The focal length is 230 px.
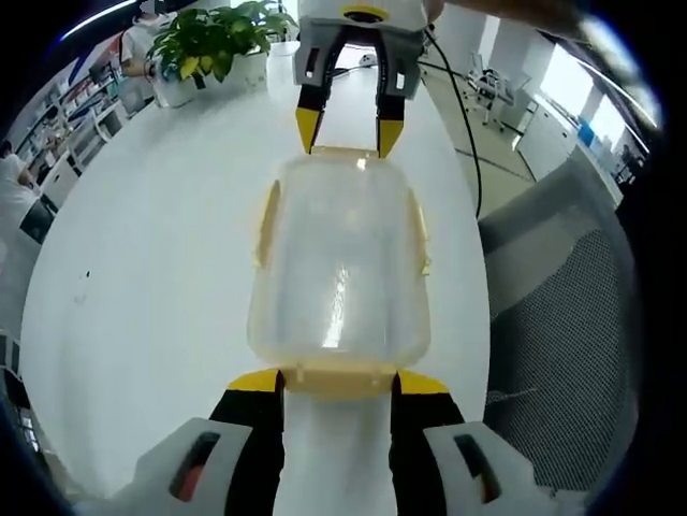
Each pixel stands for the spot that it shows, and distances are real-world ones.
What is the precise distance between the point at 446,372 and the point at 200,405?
238mm

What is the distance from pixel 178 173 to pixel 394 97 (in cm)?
35.5

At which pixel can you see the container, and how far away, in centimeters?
(339,263), 18.8 centimeters

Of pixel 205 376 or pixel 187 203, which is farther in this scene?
pixel 187 203

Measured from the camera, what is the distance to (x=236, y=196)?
266 mm

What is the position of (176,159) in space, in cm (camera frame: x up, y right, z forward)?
(20.2, -31.0, 31.4)

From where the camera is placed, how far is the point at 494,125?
2182 mm

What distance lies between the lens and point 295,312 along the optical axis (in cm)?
17.1

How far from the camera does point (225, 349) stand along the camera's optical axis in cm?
18.4

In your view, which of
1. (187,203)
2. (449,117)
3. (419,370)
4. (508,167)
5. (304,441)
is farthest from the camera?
(449,117)

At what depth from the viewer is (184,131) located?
14.36 inches

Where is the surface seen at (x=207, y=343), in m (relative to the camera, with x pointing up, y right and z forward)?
(-0.075, -0.129, 0.185)

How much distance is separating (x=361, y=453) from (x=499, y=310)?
24.6 cm

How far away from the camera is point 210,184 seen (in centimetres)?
27.8

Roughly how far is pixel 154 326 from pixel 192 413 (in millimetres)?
106

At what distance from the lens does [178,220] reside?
9.77 inches

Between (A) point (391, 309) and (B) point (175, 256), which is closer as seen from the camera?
(A) point (391, 309)

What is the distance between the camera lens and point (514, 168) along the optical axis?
1.745m
